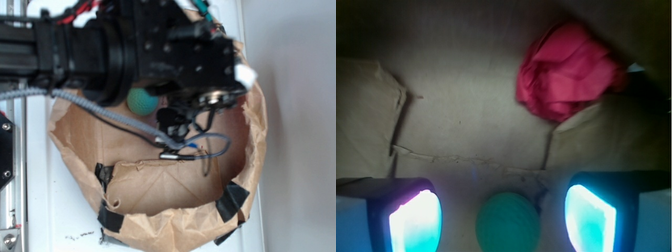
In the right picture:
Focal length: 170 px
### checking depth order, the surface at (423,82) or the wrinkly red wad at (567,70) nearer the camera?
the wrinkly red wad at (567,70)

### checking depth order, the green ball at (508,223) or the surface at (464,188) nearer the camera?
the green ball at (508,223)

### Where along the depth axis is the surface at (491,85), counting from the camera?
11.4 cm

